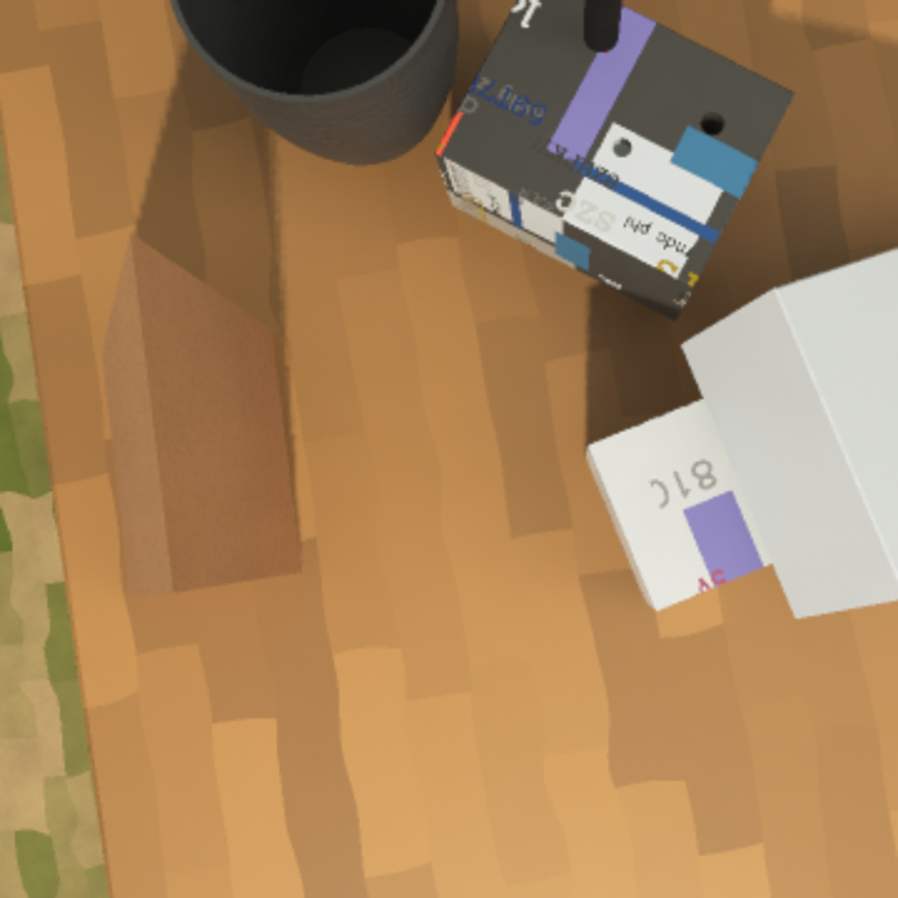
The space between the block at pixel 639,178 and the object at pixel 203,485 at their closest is 6.3 cm.
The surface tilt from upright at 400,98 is 2°.
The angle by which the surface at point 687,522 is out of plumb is 90°.
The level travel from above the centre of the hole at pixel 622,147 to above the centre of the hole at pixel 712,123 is 2.3 cm.
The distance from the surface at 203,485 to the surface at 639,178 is 12.9 cm.
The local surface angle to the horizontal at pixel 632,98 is 0°.
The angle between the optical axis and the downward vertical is 7°.
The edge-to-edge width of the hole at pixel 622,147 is 0.5 cm.
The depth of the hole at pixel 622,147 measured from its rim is 0.4 cm.
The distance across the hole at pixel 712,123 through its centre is 0.6 cm.
